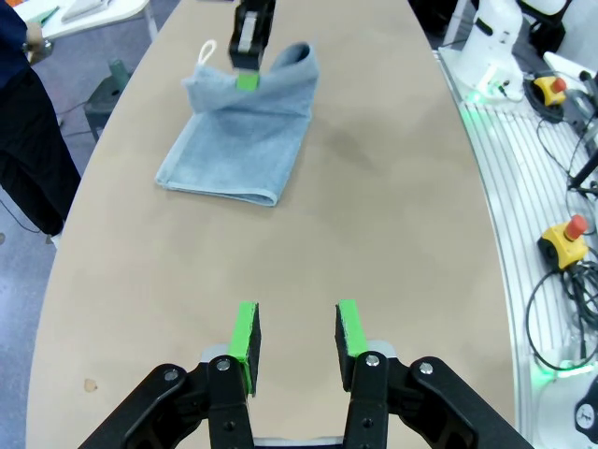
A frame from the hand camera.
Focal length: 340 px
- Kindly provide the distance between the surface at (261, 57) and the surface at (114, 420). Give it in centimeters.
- About 29.6 centimeters.
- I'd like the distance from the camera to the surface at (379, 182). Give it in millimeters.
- The surface at (379, 182) sits about 440 millimeters away.
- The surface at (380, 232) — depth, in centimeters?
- That's 40.6 centimeters.
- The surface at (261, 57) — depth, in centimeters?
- About 28.1 centimeters from the camera.
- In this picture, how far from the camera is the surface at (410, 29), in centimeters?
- Somewhere near 63.8 centimeters.
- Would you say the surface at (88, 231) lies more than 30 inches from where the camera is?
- no
